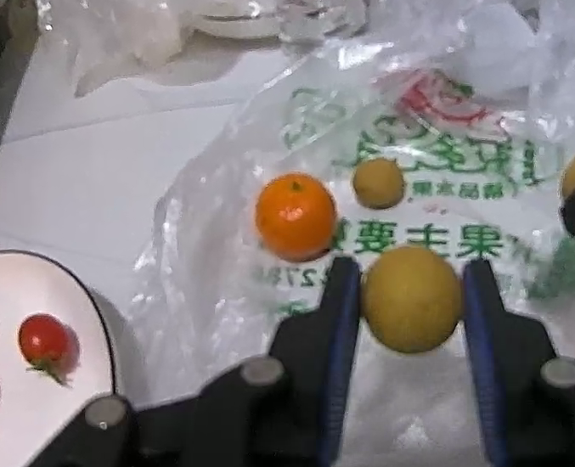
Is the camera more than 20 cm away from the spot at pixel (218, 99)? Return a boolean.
true
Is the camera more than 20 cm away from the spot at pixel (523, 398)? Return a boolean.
false
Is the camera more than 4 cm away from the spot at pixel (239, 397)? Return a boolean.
true
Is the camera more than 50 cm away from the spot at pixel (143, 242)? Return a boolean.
false
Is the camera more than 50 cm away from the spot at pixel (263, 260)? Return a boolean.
false
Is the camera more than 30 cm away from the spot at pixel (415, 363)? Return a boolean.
false
